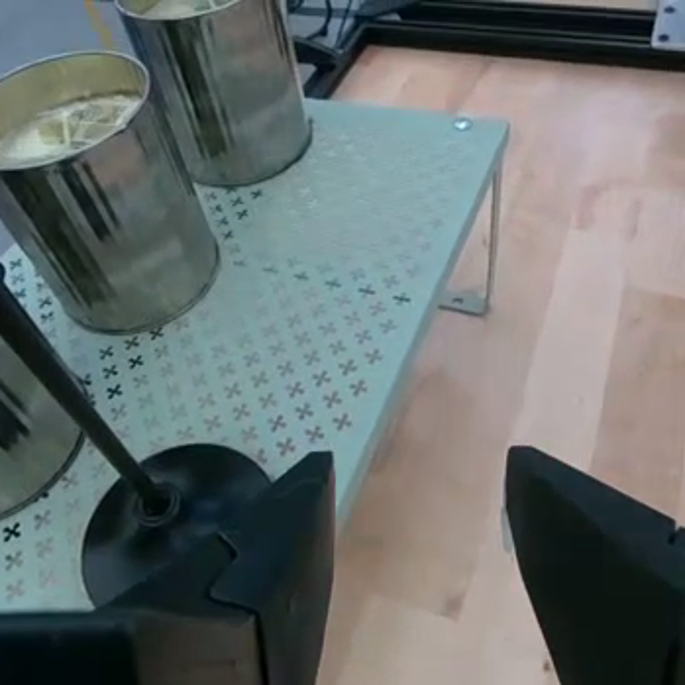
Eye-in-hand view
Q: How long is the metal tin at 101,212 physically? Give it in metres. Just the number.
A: 0.113
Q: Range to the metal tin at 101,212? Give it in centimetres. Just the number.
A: 23.0
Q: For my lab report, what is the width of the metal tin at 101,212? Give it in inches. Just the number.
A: 2.6
